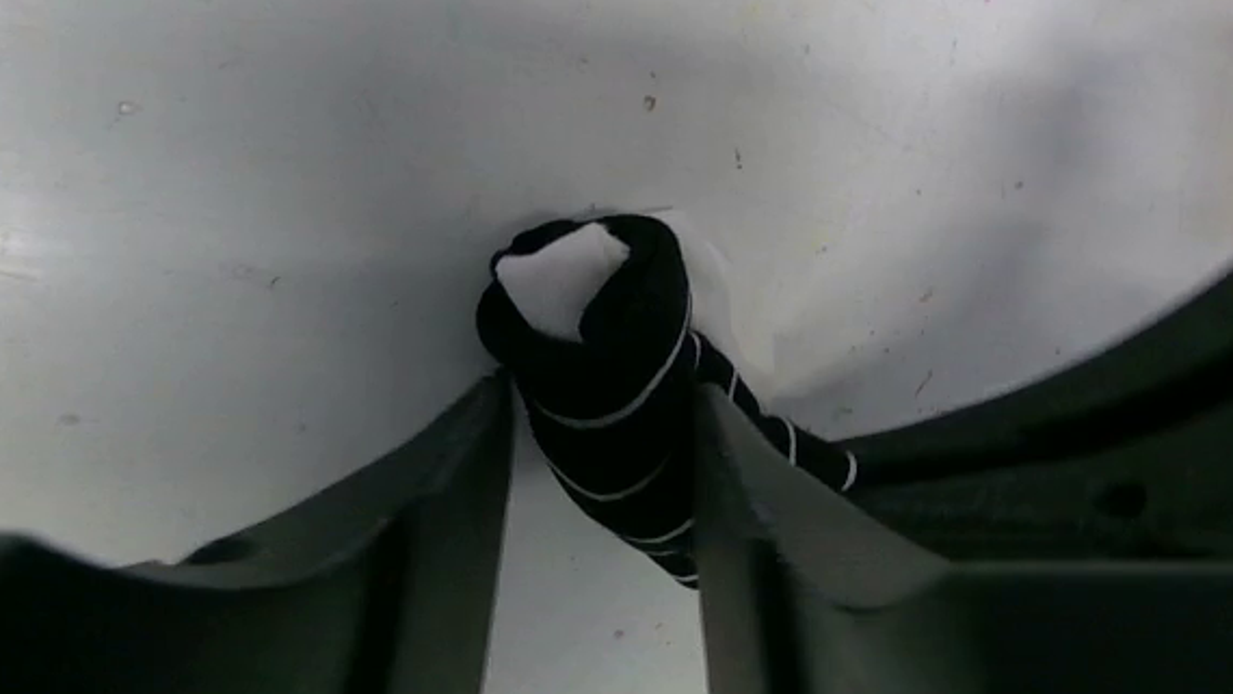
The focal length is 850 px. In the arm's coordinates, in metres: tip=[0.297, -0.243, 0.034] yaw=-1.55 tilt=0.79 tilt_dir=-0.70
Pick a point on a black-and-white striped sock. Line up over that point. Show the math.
Black-and-white striped sock: pixel (606, 357)
Going straight down, the gripper lands at: (601, 400)
Offset right in the picture ≈ -0.003 m
Offset up in the picture ≈ 0.011 m
Picture right, in the arm's axes = (cos(yaw), sin(yaw)) = (cos(-1.55), sin(-1.55)) = (0.021, -1.000)
Picture up, in the arm's axes = (-sin(yaw), cos(yaw)) = (1.000, 0.021)
Move = offset right * picture right + offset up * picture up = -0.003 * (0.021, -1.000) + 0.011 * (1.000, 0.021) = (0.011, 0.003) m
Target = tip + move = (0.297, -0.243) + (0.011, 0.003) = (0.308, -0.240) m
Length of the move = sqrt(0.011^2 + 0.003^2) = 0.011 m
Already lined up (within 0.02 m)? 0.011 < 0.02, so yes
